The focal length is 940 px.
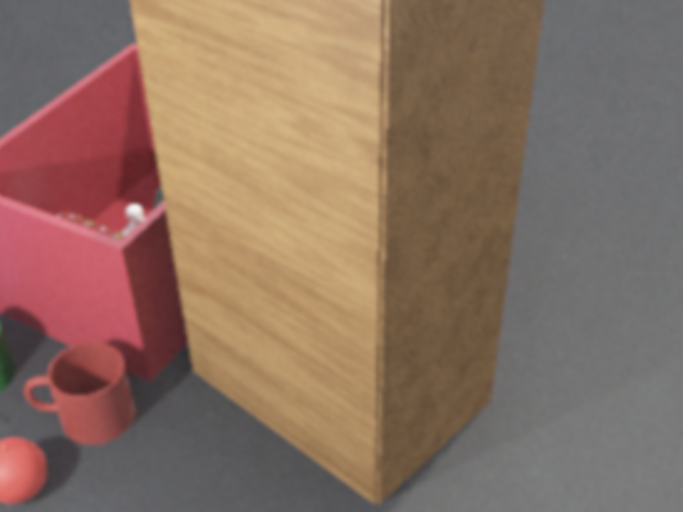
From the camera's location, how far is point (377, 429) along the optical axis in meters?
0.959

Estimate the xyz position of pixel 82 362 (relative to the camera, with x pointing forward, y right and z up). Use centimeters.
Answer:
(112.8, -31.9, -13.2)

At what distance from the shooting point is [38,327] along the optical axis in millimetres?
1246

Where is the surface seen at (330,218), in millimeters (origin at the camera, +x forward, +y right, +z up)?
(830, -11, 32)

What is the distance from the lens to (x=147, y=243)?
1.079 meters

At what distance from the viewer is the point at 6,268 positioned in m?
1.195

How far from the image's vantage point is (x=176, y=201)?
0.999 metres

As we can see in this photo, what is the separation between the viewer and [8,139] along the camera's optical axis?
4.004 feet

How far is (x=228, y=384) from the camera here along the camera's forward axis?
3.737 ft

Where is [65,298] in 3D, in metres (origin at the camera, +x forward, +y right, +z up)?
(1.161, -0.350, -0.053)

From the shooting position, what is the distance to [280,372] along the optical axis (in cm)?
103.2

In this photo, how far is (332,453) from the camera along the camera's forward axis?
3.426 feet
